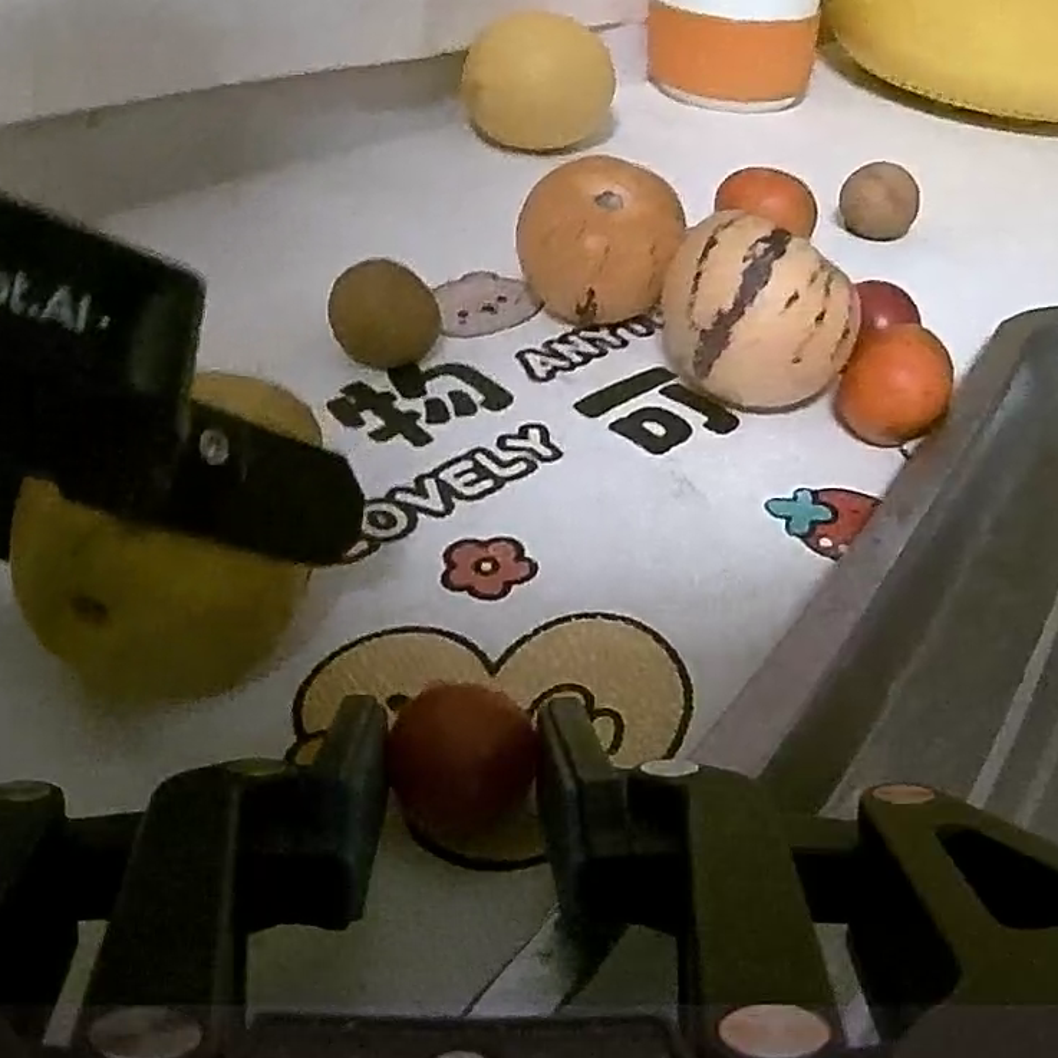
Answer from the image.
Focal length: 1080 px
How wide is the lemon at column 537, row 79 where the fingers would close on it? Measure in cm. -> 5.9 cm.
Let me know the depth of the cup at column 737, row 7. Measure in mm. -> 430 mm.
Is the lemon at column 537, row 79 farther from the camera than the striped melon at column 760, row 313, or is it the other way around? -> The lemon.
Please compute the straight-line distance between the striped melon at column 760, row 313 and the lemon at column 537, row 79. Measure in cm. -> 18.9 cm.
